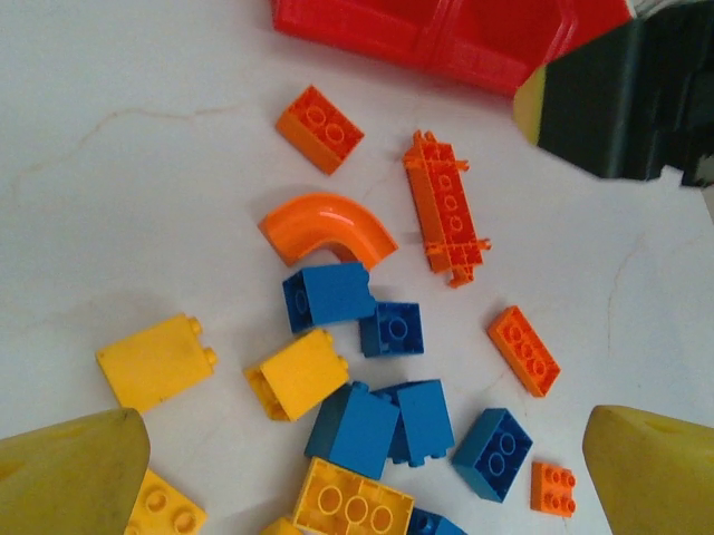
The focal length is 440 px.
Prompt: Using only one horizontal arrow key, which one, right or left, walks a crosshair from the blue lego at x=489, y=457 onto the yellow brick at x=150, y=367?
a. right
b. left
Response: b

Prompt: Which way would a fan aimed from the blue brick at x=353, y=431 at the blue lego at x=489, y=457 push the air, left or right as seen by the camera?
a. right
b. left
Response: a

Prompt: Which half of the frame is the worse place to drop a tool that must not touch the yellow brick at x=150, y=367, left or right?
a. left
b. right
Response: a

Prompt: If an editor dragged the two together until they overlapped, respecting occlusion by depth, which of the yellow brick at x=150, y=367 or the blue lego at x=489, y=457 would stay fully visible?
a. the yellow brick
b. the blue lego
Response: a

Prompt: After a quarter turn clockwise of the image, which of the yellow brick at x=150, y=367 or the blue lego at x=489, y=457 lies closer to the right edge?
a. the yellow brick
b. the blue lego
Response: a

